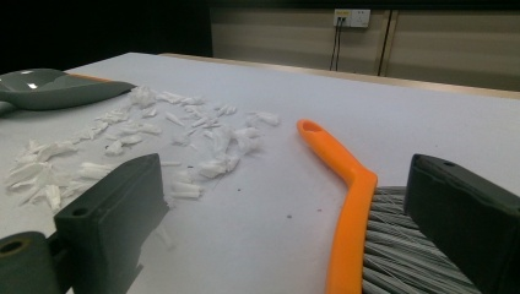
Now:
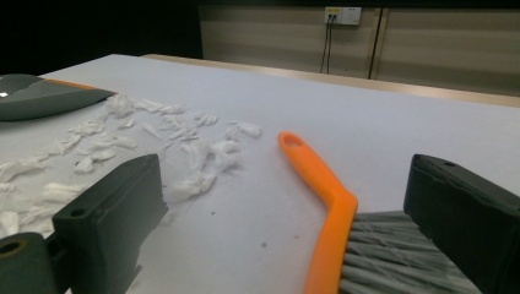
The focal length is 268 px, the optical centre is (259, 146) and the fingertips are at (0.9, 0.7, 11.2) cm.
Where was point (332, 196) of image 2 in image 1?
[352, 174]
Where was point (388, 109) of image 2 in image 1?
[400, 101]
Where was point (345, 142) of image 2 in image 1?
[361, 130]
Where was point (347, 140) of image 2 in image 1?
[363, 128]
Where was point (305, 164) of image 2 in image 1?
[325, 148]
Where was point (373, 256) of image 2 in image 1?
[396, 223]
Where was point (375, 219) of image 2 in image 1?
[396, 193]
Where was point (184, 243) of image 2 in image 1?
[214, 214]
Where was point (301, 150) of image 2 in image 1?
[320, 135]
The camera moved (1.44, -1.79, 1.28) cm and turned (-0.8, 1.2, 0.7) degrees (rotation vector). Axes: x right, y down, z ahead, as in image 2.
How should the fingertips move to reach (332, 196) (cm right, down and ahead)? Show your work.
In image 1: (352, 174)
Lens distortion: small
Corrected for the turn = (352, 174) rotated by (0.8, -1.2, -0.7) degrees = (346, 169)
Parallax in y = 169 - 196 = -27 px
Pixels from centre = 169 - 146 = 23 px
Depth = (focal length * move down - pixels from centre * move ahead) / parallax = (268 * (-1.79) - 23 * 1.28) / (-27) = (-479.72 - 29.44) / (-27) = -509.16 / (-27) = 18.9 cm
Right of the camera = (x - centre x) * depth / focal length = (332 - 259) * 18.9 / 268 = 5.1 cm
Down from the camera = (y - centre y) * depth / focal length = (196 - 146) * 18.9 / 268 = 3.5 cm
From the fingertips = (right, down, depth) - fingertips = (5.1, 3.5, 18.9) - (0.9, 0.7, 11.2) = (4.2, 2.8, 7.7) cm
Between the fingers? no
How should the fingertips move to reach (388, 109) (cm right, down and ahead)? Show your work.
In image 1: (400, 101)
Lens distortion: small
Corrected for the turn = (400, 101) rotated by (0.8, -1.2, -0.7) degrees = (393, 96)
Parallax in y = 96 - 109 = -13 px
Pixels from centre = 96 - 146 = -50 px
Depth = (focal length * move down - pixels from centre * move ahead) / parallax = (268 * (-1.79) - (-50) * 1.28) / (-13) = (-479.72 - (-64)) / (-13) = -415.72 / (-13) = 32.0 cm
Right of the camera = (x - centre x) * depth / focal length = (388 - 259) * 32.0 / 268 = 15.4 cm
Down from the camera = (y - centre y) * depth / focal length = (109 - 146) * 32.0 / 268 = -4.4 cm
From the fingertips = (right, down, depth) - fingertips = (15.4, -4.4, 32.0) - (0.9, 0.7, 11.2) = (14.5, -5.1, 20.8) cm
Between the fingers? no
